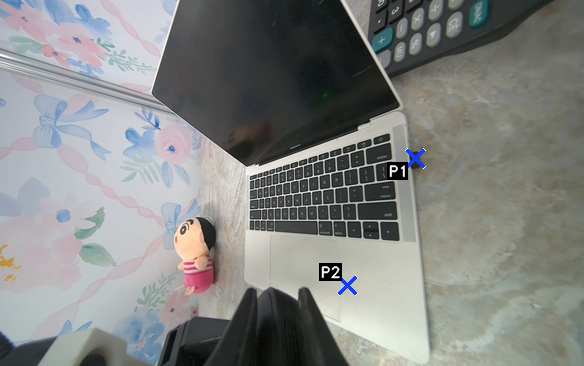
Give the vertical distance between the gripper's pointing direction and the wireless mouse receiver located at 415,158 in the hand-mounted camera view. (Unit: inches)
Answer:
Jog 0.7 in up.
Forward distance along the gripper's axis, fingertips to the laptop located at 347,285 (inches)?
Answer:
The laptop located at 347,285: 4.1 in.
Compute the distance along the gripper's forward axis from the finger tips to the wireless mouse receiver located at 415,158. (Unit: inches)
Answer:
5.1 in forward.
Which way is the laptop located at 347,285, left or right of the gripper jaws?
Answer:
Looks like right.
